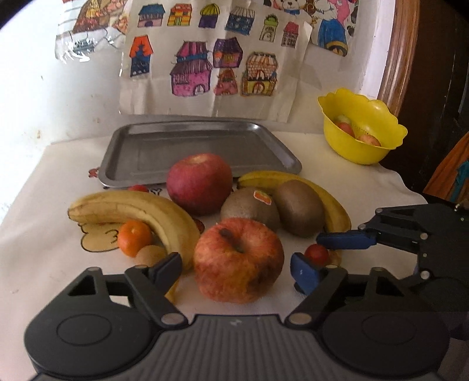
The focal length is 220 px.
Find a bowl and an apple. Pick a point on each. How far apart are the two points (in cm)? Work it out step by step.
Bowl: at (370, 117), depth ≈ 46.1 cm
Apple: at (238, 256), depth ≈ 13.4 cm
Offset across the image ≈ 43.8 cm
Depth offset = 46.1 - 13.4 = 32.7 cm
Straight-line distance = √(offset across the image² + depth offset²) = √(43.8² + 32.7²) = 54.7 cm
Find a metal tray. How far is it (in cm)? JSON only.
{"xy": [140, 154], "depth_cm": 32.4}
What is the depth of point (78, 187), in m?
0.24
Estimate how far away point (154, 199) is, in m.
0.20
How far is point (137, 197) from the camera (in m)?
0.20
